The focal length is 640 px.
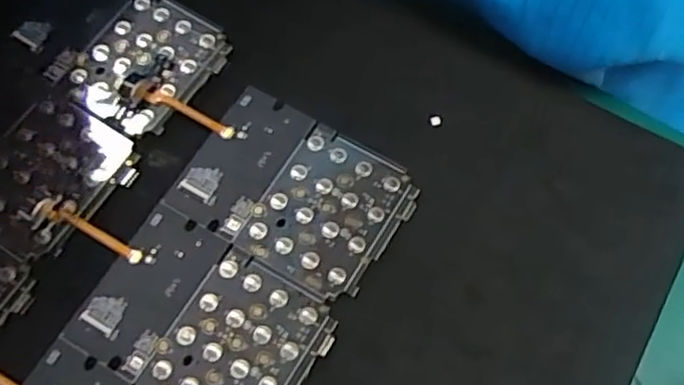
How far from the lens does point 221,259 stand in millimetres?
236

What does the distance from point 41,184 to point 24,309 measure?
1.77 inches

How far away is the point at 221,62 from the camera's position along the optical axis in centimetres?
26.5

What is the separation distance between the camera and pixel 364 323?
0.732ft

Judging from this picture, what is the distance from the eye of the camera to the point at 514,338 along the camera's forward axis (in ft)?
0.712

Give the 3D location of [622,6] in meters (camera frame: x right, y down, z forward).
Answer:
(0.090, -0.060, 0.197)

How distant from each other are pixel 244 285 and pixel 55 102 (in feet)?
0.347

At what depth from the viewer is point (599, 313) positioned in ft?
0.709

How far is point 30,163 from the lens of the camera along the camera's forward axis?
0.257m

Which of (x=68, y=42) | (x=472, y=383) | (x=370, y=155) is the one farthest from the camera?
(x=68, y=42)

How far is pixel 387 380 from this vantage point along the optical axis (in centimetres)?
21.7

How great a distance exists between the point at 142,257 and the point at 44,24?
4.25 inches

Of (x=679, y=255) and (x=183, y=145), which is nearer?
(x=679, y=255)

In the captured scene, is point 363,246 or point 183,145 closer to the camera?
point 363,246

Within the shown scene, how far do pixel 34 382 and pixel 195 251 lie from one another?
0.065 metres

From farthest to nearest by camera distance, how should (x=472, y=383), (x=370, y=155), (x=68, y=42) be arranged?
(x=68, y=42), (x=370, y=155), (x=472, y=383)

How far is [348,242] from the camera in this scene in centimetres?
23.2

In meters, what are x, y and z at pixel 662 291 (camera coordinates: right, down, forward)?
(0.115, 0.036, 0.215)

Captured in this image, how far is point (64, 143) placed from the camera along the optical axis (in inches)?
10.17

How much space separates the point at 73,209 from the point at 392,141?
119 mm

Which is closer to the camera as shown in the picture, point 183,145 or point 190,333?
point 190,333

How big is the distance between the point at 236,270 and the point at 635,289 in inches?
5.60

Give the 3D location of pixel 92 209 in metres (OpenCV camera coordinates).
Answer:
(-0.089, 0.007, 0.250)
